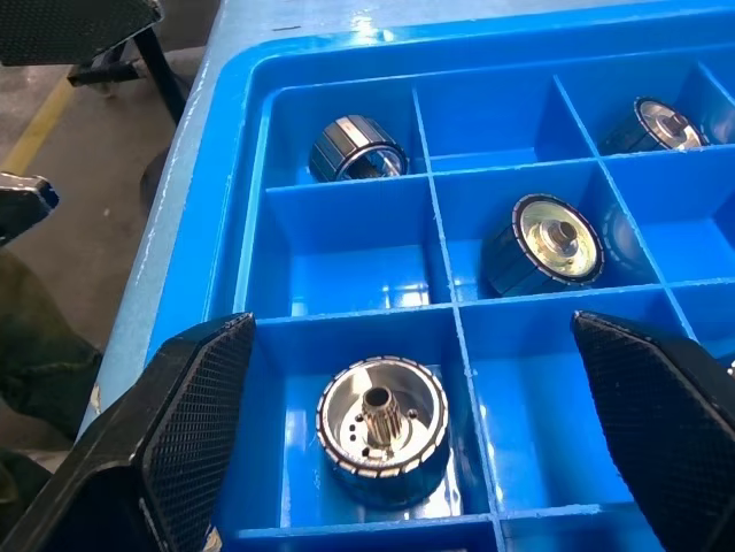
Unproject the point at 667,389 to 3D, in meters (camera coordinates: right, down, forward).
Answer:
(0.048, 0.018, 0.070)

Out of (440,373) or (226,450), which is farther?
(440,373)

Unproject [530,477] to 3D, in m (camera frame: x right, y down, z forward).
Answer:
(0.048, 0.057, 0.128)

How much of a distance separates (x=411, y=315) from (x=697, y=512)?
72 mm

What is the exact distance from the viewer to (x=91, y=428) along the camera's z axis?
6.2 centimetres

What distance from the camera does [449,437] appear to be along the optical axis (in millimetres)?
130

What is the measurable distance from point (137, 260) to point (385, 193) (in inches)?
4.63

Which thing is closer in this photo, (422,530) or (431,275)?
(422,530)

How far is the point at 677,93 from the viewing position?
183mm

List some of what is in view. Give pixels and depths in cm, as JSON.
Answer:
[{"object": "roller", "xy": [384, 429], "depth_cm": 11.8}]

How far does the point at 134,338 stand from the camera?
0.560 ft

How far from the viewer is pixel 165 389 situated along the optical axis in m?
0.067

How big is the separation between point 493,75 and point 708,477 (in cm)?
15.3

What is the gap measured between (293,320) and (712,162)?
0.149m

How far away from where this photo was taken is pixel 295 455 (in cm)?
13.6

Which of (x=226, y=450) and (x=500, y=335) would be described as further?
(x=500, y=335)

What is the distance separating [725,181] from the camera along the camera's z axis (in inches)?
6.25

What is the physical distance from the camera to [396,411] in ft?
0.394
